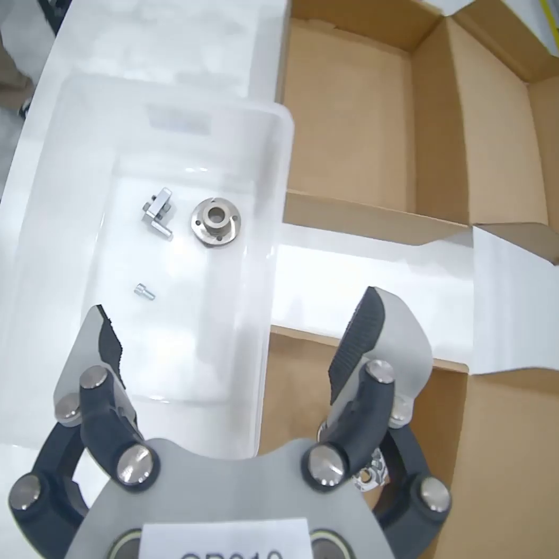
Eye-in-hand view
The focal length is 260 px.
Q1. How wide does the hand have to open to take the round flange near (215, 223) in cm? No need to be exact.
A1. 6 cm

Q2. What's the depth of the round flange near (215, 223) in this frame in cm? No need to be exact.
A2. 29 cm

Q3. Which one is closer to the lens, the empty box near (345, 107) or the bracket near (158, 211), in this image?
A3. the bracket

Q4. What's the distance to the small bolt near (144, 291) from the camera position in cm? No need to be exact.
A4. 27 cm

